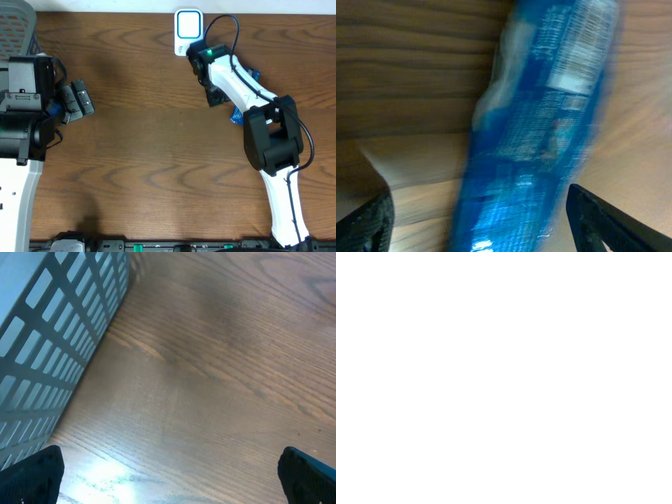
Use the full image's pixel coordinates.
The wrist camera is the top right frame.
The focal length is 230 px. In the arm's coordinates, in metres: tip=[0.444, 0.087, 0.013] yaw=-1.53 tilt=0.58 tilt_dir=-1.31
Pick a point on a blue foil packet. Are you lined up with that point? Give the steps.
Blue foil packet: pixel (545, 140)
Where the gripper would land: (449, 184)
Gap right in the picture: about 0.039 m
Gap up in the picture: about 0.023 m
Picture right, in the arm's axes = (cos(yaw), sin(yaw)) = (cos(-1.53), sin(-1.53)) = (0.041, -0.999)
Picture up, in the arm's axes = (-sin(yaw), cos(yaw)) = (0.999, 0.041)
Move = gap right * picture right + gap up * picture up = 0.039 * (0.041, -0.999) + 0.023 * (0.999, 0.041) = (0.025, -0.038) m
Target = tip + move = (0.444, 0.087) + (0.025, -0.038) = (0.469, 0.049) m
Length of the move = sqrt(0.025^2 + (-0.038)^2) = 0.045 m
Lined up (within 0.02 m)? 0.045 >= 0.02, so no
